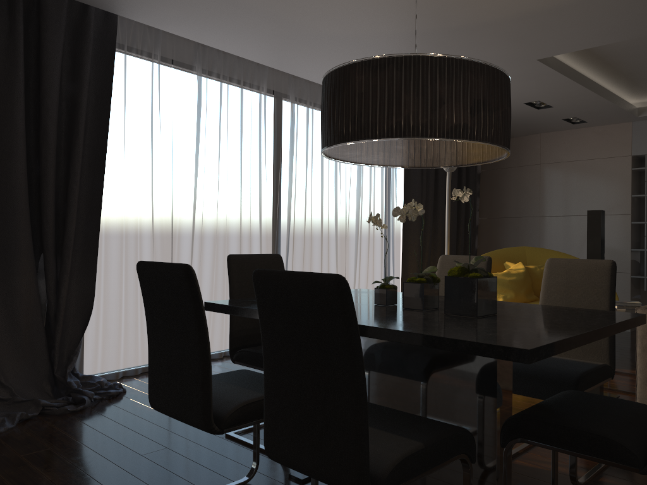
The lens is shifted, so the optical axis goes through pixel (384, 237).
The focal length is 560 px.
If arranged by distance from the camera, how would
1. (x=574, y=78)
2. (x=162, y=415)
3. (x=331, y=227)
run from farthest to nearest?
(x=331, y=227), (x=574, y=78), (x=162, y=415)

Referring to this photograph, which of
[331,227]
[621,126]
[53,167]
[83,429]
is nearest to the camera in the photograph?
[83,429]

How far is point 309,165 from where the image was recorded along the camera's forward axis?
18.9ft

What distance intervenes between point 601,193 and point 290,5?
4775mm

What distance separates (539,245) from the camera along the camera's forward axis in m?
7.36

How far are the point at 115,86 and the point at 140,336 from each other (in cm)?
188

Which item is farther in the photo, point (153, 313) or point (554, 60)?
point (554, 60)

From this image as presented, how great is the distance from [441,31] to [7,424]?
3.55 m

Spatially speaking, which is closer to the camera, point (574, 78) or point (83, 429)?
point (83, 429)

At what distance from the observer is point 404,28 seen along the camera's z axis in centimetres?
380

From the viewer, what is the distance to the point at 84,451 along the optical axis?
2.72 meters

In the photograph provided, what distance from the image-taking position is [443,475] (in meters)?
2.21

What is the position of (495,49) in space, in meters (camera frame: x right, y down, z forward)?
(0.83, -1.41, 4.19)

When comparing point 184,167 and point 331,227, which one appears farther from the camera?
point 331,227

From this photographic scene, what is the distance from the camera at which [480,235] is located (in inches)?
321

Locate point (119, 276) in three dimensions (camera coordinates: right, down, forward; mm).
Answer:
(-1939, 292, 4068)

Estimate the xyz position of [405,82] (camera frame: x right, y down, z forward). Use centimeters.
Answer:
(7, -55, 199)

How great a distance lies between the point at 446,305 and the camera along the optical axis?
2.18 meters

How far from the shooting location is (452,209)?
7482 millimetres

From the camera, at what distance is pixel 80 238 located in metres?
3.77

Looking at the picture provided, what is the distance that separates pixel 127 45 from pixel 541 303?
138 inches

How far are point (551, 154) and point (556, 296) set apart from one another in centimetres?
477

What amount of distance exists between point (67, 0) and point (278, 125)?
2131mm
